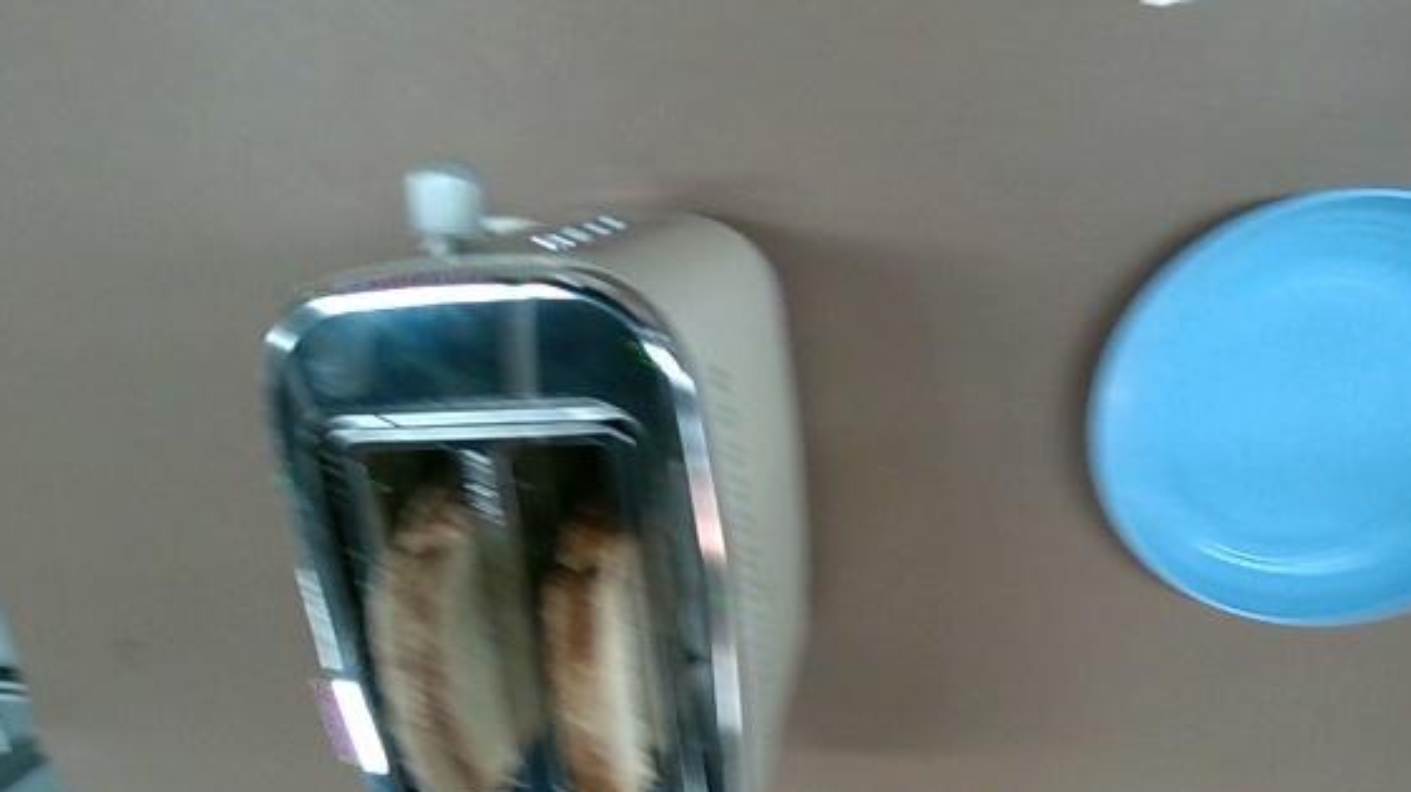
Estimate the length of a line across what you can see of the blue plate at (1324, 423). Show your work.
Actual span ~ 19.9 cm
Opposite edges: (1325, 194), (1325, 622)
Span in pixels = 622 - 194 = 428 px
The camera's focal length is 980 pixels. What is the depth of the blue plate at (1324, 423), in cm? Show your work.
Depth = focal length * actual span / span in pixels = 980 * 19.9 / 428 = 45.6 cm
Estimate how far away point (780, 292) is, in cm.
46.6
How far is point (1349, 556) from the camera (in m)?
0.457
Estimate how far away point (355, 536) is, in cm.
33.2
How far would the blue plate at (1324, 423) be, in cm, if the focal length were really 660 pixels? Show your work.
Depth = focal length * actual span / span in pixels = 660 * 19.9 / 428 = 30.7 cm
